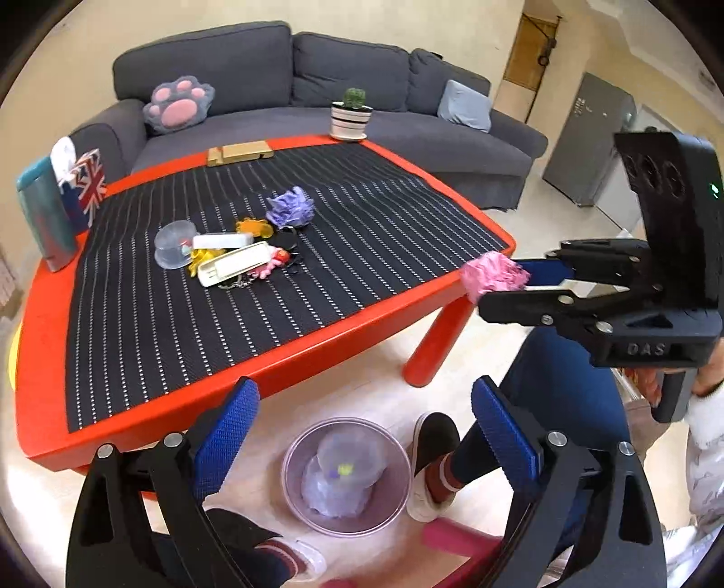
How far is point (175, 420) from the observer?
166 mm

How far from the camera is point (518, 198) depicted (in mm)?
1588

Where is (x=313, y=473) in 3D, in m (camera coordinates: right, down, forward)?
(-0.109, 0.353, 0.507)

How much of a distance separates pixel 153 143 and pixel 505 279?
1.050 meters

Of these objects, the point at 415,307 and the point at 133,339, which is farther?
the point at 415,307

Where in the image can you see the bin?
(294,489)

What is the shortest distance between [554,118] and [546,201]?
1.340m

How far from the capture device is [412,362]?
68.8 cm

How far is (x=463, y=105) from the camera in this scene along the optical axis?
1238 millimetres

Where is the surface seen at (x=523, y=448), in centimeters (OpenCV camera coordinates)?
(4.7, 4.2, 6.6)

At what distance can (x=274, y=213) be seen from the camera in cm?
29.3

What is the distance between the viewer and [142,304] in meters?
0.207

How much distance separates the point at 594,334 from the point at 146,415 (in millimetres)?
274

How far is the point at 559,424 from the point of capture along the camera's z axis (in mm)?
229

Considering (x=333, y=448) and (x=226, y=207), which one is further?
(x=333, y=448)

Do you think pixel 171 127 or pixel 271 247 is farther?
pixel 171 127

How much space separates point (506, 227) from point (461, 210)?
126.5 centimetres

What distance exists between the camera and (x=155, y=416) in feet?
0.497
